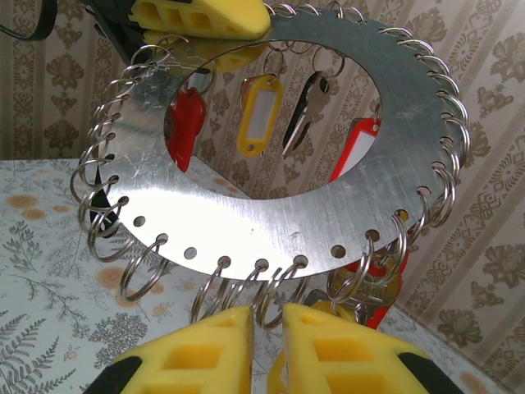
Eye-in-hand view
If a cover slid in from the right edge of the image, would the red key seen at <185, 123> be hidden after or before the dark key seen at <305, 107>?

after

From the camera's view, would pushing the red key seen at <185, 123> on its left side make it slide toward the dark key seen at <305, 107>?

yes

